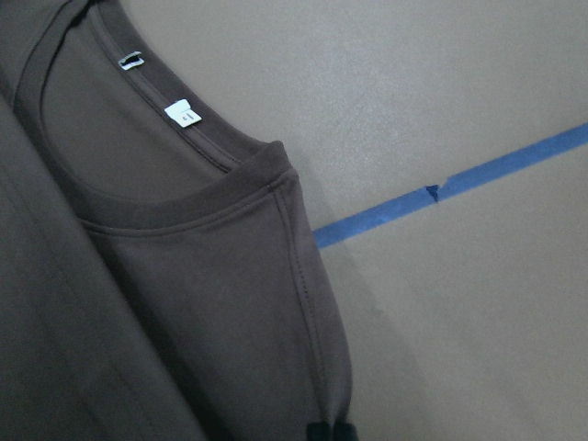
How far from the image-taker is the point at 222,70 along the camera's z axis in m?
0.252

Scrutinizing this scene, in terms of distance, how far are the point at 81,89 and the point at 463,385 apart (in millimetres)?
259

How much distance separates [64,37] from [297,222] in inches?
8.02

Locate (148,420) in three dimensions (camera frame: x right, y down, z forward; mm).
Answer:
(-63, 86, 181)

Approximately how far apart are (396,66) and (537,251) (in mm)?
123

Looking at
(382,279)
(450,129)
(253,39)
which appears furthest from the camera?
(253,39)

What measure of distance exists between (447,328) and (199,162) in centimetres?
14.7

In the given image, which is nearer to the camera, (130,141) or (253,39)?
(130,141)

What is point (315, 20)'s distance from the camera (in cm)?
25.9

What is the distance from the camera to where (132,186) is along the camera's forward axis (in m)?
0.227

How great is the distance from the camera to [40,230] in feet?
0.719

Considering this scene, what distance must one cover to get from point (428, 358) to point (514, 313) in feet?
0.138

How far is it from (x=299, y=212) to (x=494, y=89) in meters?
0.125

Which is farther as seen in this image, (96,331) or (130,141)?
(130,141)

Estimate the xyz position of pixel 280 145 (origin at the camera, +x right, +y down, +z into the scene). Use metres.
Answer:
(-0.007, -0.038, 0.218)

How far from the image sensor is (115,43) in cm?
26.7

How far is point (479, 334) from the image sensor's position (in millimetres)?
181

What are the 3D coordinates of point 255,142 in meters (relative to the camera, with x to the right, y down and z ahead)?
(-0.021, -0.040, 0.224)

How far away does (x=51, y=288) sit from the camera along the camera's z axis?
0.210 m

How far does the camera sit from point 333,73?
0.793 ft

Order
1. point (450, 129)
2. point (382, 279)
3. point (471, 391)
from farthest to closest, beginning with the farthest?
point (450, 129) > point (382, 279) > point (471, 391)

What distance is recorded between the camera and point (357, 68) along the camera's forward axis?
241 millimetres

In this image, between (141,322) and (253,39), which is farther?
(253,39)
